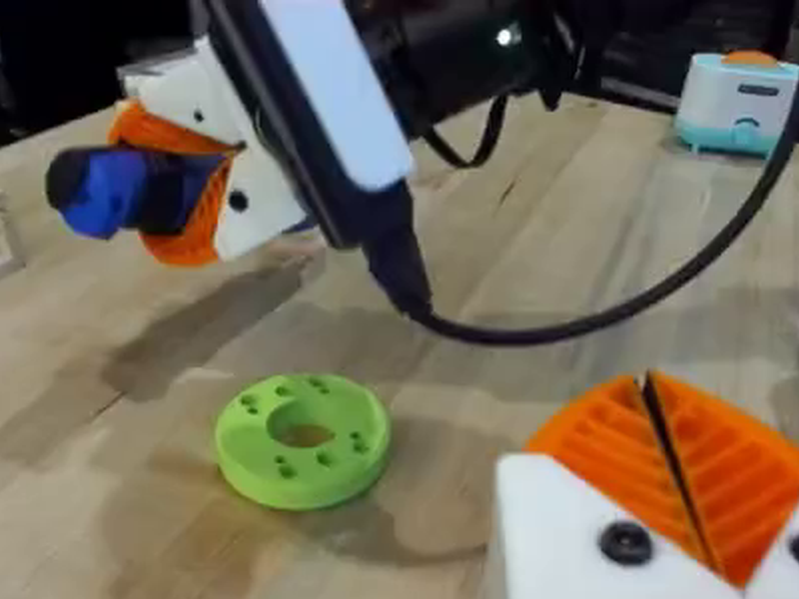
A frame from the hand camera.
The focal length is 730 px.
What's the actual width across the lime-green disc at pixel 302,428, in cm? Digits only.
8.4
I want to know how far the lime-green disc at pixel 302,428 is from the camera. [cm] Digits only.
39.4
